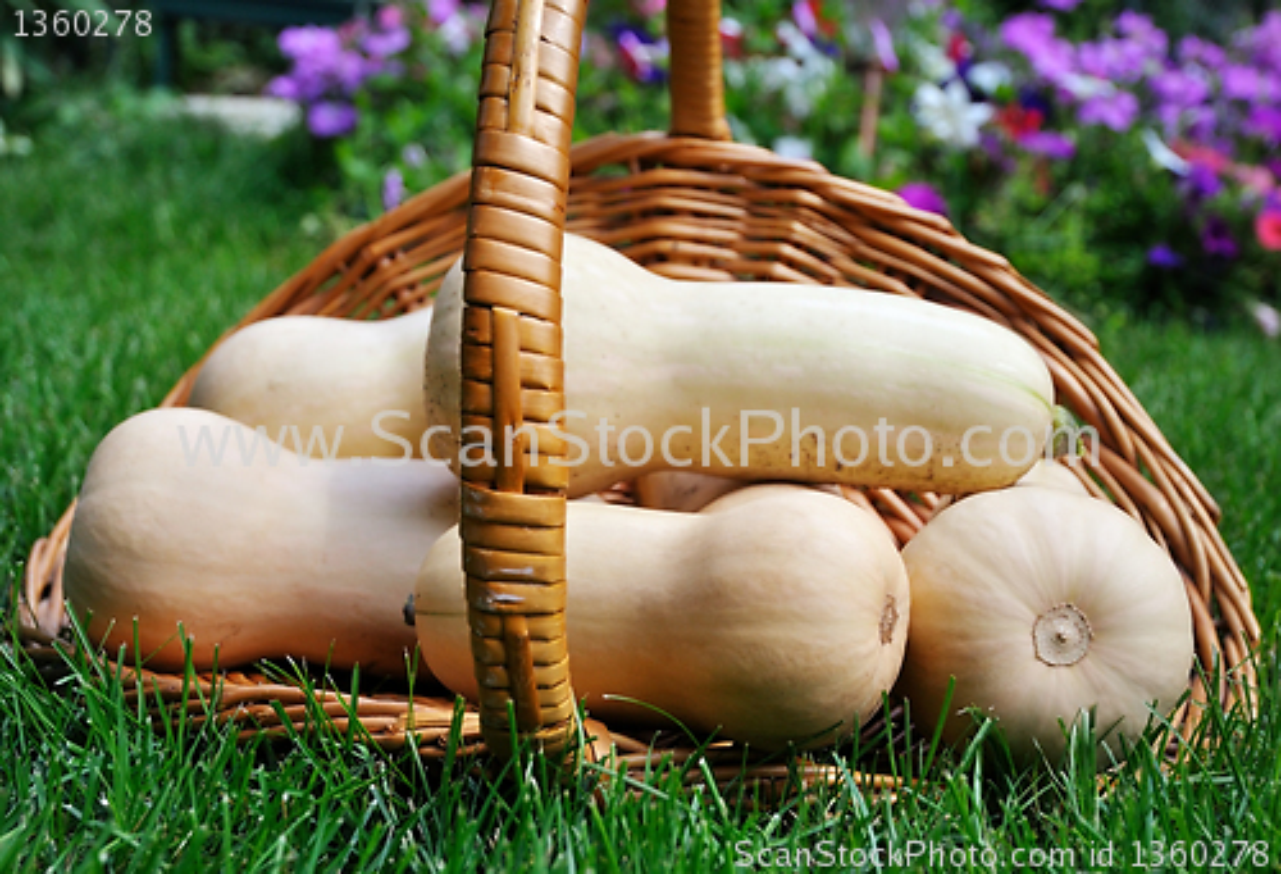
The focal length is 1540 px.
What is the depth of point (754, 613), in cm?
53.6
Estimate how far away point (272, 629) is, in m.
0.618
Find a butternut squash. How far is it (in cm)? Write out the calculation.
Location: (764, 383)
Opposite edges: (431, 362), (1051, 403)
Size in the image = √((1051 − 431)² + (403 − 362)²) = 621 px
True size ≈ 25.3 cm
Distance = focal length × true size ÷ size in the image = 1540 × 25.3 ÷ 621 = 62.7 cm
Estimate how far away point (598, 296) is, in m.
0.632
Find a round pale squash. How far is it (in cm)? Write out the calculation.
Location: (1044, 621)
Opposite edges: (913, 588), (1190, 654)
Size in the image = √((1190 − 913)² + (654 − 588)²) = 285 px
True size ≈ 10.4 cm
Distance = focal length × true size ÷ size in the image = 1540 × 10.4 ÷ 285 = 56.2 cm
